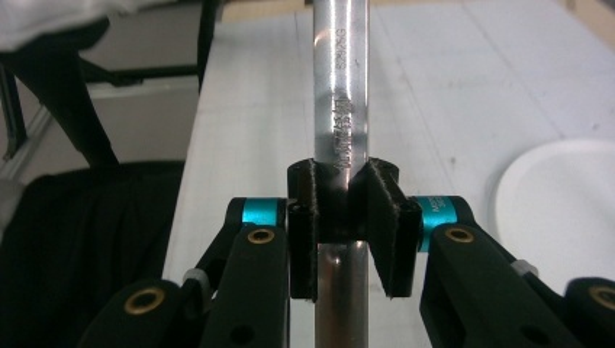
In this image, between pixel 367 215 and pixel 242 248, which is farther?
pixel 367 215

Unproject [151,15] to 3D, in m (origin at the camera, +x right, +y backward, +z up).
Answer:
(-1.052, -2.112, 1.070)

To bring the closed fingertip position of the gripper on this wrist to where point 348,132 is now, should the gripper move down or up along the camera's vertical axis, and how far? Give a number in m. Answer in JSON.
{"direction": "up", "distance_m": 0.019}

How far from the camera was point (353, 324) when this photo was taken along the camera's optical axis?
9.9 cm

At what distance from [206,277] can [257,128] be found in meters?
0.286

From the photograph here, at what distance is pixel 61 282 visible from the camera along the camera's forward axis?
1.130ft

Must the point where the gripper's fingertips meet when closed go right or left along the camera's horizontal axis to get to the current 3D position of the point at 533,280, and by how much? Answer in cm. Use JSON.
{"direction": "right", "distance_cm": 3.6}

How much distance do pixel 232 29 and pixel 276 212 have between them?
1.560 ft

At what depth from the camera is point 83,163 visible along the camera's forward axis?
1.249 metres

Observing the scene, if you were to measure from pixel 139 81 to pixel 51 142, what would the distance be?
0.476 m

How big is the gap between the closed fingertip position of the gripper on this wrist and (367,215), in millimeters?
21

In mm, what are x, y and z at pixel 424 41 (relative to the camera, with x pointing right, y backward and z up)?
(162, -434, 183)

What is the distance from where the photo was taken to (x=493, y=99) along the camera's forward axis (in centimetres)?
35.2

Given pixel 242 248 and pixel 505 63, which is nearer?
pixel 242 248

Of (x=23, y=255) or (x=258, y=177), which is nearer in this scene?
(x=258, y=177)

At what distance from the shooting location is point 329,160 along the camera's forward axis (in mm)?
95

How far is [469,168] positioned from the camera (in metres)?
0.294

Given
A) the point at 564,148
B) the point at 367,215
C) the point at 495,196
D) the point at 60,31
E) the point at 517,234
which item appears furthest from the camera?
the point at 60,31

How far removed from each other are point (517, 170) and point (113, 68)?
6.548ft

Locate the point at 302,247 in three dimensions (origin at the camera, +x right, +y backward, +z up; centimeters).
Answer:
(-0.1, -7.7, -1.8)

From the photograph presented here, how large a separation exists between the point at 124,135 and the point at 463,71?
1381mm

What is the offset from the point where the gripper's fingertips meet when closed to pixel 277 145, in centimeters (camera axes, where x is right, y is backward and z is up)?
(-3.9, -21.4, 3.5)

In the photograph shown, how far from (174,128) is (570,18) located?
51.72 inches

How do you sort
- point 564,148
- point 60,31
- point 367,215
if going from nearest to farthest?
point 367,215 → point 564,148 → point 60,31

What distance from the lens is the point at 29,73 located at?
0.436 m

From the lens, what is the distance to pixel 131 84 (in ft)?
5.136

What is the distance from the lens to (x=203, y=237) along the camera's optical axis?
0.266 metres
